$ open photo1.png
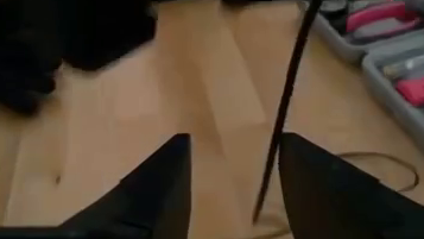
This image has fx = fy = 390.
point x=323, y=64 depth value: 37.3 cm.
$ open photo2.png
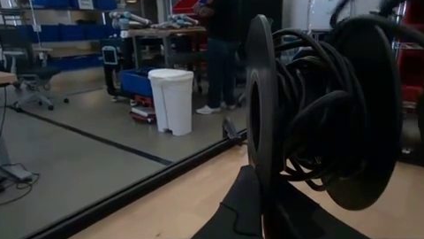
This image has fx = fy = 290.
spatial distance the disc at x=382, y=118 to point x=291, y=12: 528.4 cm.
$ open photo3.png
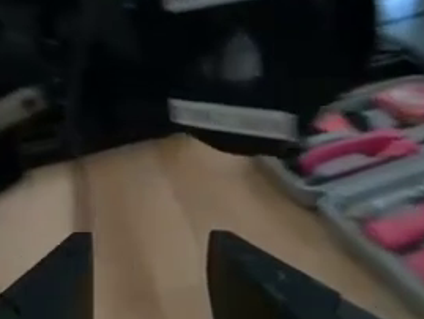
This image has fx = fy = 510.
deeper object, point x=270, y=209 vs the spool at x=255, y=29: Point x=270, y=209.
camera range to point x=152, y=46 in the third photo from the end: 41.7 cm.
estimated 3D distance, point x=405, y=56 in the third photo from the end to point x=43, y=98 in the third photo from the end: 34.0 cm.
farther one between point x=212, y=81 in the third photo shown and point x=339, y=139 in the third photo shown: Point x=339, y=139 in the third photo shown.
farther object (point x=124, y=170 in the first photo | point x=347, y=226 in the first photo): Point x=124, y=170 in the first photo.
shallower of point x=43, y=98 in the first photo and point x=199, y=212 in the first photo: Point x=199, y=212 in the first photo.
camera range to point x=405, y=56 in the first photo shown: 33.8 cm.
